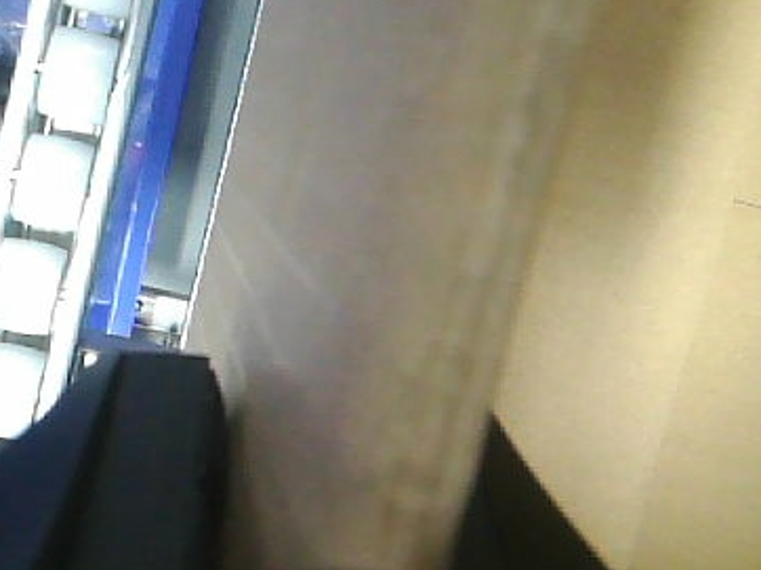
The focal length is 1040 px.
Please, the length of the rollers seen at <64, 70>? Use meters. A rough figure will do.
0.03 metres
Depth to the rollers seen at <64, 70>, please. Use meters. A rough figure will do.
0.35 metres
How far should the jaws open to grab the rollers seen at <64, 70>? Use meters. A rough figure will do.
0.02 metres
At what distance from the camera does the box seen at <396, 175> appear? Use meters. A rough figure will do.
0.08 metres
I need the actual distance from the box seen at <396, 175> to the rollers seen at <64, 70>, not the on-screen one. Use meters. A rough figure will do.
0.28 metres
